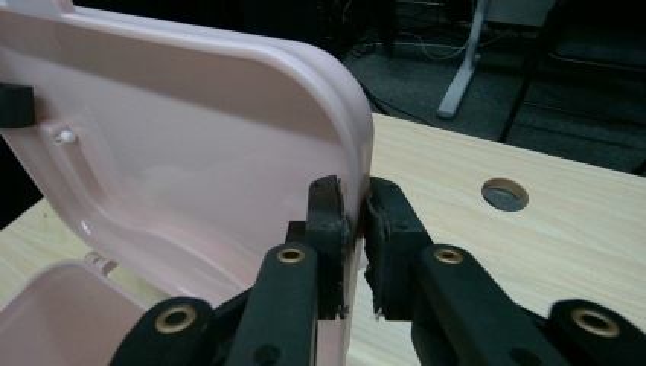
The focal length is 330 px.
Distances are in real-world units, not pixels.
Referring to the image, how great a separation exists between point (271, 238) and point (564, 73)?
184.8cm

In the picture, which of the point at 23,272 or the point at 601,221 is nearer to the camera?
the point at 601,221

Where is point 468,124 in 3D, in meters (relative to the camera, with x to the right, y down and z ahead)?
(0.608, -0.242, 1.375)

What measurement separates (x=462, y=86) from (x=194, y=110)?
1555 millimetres

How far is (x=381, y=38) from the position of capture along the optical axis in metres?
1.507

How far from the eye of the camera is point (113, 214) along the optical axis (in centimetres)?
22.8

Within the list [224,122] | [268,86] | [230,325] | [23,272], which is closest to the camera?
[230,325]

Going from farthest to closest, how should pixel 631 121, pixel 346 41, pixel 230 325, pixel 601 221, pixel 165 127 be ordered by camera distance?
pixel 346 41, pixel 631 121, pixel 601 221, pixel 165 127, pixel 230 325

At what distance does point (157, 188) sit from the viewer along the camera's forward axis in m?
0.203

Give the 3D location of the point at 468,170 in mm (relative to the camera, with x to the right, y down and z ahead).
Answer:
(182, -15, 411)

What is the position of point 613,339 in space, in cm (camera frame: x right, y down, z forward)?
(4.5, 2.4, 5.1)

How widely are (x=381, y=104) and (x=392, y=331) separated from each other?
1.335 metres

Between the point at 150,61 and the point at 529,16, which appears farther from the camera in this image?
the point at 529,16

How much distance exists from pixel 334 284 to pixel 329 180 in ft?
0.123

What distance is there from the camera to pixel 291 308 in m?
0.056

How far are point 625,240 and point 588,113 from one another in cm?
131.5

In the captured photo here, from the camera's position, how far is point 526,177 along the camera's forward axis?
1.296 feet

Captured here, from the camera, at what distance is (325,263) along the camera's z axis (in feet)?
0.254

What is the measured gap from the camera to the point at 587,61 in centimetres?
91.2

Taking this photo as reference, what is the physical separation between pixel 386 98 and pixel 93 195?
4.775 feet

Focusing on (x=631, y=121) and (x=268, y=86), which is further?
(x=631, y=121)

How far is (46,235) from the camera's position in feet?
1.350

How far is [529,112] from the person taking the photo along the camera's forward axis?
138.5 centimetres
